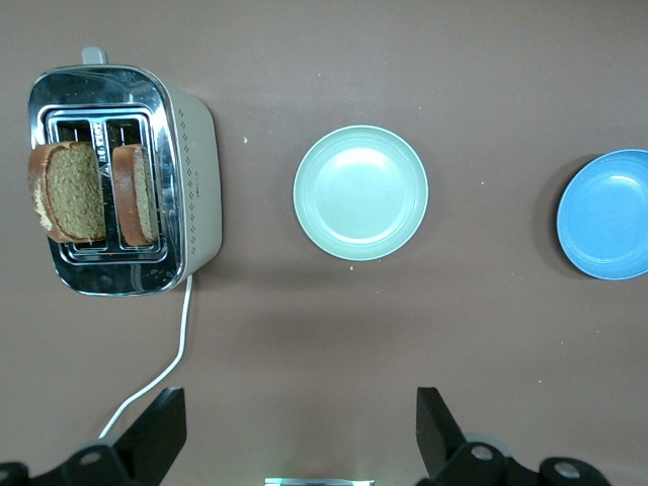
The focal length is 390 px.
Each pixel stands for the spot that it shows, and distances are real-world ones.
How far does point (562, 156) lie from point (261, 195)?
0.46 meters

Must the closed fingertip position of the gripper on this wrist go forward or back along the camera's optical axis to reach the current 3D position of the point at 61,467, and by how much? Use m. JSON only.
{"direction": "back", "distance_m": 0.063}

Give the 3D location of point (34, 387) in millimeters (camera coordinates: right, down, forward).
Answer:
(-500, 239, 664)

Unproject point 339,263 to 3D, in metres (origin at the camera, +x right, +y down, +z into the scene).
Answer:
(0.019, 0.026, 0.624)

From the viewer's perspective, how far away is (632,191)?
0.60 metres

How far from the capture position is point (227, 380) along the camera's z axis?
662mm

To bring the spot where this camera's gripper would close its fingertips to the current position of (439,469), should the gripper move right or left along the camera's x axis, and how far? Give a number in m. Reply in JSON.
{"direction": "right", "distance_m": 0.043}

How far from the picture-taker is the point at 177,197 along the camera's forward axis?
42.8 centimetres

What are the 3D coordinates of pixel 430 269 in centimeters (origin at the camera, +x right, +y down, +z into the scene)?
(16.5, 3.6, 62.7)

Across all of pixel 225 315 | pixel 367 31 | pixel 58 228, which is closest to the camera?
pixel 58 228

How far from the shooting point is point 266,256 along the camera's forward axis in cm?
62.2

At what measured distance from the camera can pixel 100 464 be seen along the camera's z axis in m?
0.10

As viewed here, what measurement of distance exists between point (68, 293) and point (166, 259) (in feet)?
1.04

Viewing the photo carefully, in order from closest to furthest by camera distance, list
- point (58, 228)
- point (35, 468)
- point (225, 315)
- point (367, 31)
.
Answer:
1. point (58, 228)
2. point (367, 31)
3. point (225, 315)
4. point (35, 468)

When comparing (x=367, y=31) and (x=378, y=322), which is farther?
(x=378, y=322)

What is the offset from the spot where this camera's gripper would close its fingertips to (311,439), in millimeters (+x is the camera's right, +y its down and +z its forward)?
(-18, 276, 520)

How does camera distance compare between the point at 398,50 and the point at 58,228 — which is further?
the point at 398,50

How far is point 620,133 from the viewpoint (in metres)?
0.59

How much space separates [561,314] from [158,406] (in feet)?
2.22

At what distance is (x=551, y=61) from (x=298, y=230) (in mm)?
449

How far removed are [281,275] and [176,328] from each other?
0.648ft

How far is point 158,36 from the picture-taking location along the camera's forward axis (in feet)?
1.84

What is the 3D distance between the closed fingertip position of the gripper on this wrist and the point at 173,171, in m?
0.33

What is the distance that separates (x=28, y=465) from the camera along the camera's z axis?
27.27 inches

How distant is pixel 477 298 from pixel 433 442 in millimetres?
552

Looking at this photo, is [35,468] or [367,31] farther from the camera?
[35,468]

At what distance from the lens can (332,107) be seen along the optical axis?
58.0 centimetres
